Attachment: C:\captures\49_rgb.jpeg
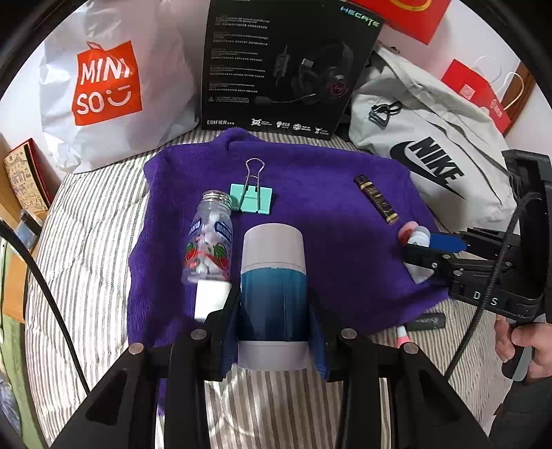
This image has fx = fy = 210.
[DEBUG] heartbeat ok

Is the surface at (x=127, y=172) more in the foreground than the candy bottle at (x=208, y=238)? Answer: Nope.
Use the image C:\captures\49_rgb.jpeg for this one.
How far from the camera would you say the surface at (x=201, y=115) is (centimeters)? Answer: Roughly 24.9 cm.
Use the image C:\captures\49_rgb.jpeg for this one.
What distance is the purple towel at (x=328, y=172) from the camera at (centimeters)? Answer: Roughly 26.0 cm.
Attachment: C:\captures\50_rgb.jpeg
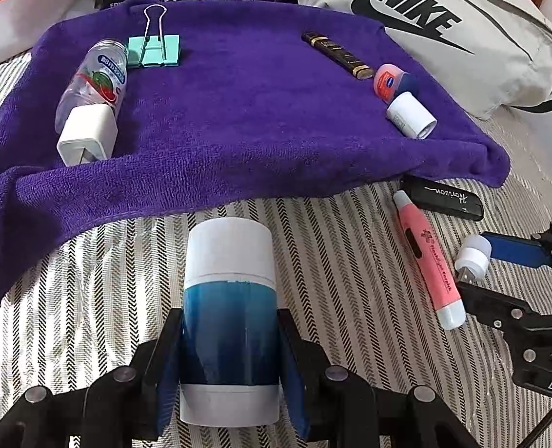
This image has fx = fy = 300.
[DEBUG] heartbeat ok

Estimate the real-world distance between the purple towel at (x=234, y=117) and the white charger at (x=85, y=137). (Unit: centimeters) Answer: Roughly 9.3 cm.
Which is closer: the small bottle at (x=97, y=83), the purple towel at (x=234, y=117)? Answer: The small bottle.
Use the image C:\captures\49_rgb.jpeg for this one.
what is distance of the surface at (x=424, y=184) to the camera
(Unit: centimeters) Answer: Roughly 26.3 cm.
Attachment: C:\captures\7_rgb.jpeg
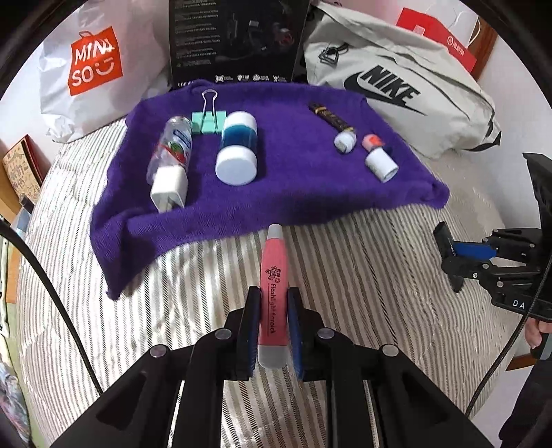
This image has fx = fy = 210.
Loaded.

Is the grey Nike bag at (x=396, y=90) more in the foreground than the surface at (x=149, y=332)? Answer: Nope.
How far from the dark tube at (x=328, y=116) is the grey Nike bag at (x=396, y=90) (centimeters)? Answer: Roughly 13.3 cm.
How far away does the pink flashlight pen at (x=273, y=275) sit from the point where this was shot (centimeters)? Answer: Roughly 12.1 cm.
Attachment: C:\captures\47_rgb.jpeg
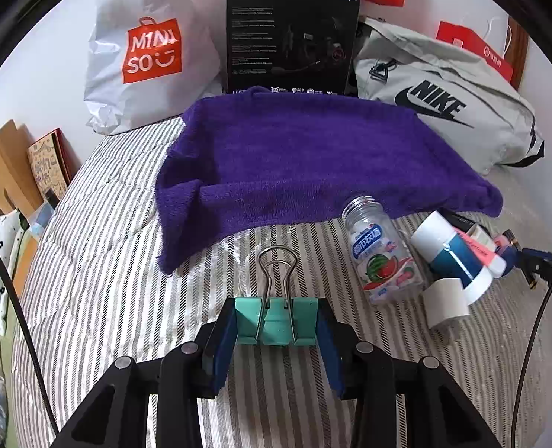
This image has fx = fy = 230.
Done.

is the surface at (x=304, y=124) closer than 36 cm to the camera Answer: Yep.
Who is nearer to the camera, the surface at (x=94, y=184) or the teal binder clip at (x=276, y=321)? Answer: The teal binder clip at (x=276, y=321).
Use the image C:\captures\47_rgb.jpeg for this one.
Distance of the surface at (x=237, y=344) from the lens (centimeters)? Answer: Roughly 11.7 cm.
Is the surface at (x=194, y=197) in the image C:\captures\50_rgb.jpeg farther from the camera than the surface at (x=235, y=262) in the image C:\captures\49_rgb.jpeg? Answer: Nope.
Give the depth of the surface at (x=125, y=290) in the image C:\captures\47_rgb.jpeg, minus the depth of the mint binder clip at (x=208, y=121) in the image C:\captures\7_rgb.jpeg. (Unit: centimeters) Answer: -7.8 cm.
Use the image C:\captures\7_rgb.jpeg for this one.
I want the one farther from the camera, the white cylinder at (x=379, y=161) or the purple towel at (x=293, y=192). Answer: The white cylinder.
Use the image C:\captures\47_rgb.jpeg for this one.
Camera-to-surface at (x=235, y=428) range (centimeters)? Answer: Roughly 8.3 cm.
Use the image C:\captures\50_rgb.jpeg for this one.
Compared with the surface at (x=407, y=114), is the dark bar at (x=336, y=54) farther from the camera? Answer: Yep.
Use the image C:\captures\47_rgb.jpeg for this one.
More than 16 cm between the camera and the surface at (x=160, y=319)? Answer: Nope.
